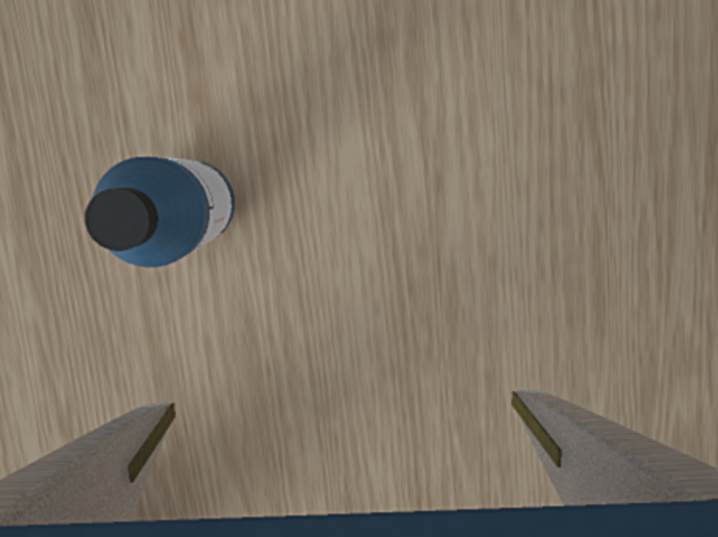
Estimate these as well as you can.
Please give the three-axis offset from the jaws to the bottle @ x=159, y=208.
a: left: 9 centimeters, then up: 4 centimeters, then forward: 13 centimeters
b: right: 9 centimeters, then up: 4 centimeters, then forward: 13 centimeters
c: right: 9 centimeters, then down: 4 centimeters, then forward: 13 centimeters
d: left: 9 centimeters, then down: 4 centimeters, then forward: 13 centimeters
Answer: a
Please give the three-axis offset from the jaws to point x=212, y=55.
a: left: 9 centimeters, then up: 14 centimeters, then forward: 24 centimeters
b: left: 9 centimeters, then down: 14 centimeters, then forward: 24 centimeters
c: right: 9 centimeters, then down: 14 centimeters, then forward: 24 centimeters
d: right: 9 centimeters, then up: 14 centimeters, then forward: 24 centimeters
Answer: a
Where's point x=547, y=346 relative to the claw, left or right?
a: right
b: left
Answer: a
